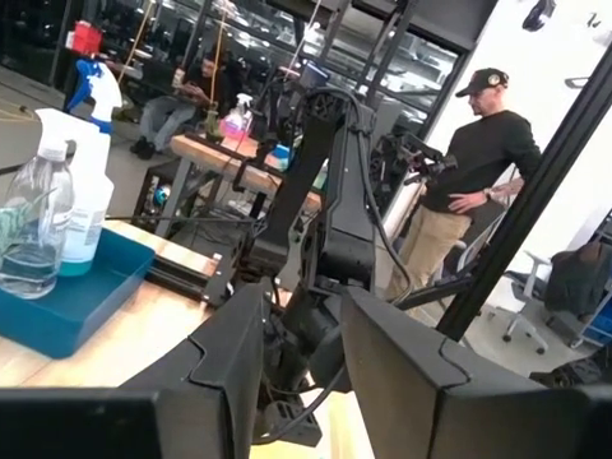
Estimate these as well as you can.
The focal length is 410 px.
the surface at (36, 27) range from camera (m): 4.45
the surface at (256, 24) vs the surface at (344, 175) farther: surface at (256, 24)
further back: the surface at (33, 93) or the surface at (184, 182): surface at (33, 93)
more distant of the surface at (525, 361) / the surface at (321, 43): surface at (321, 43)
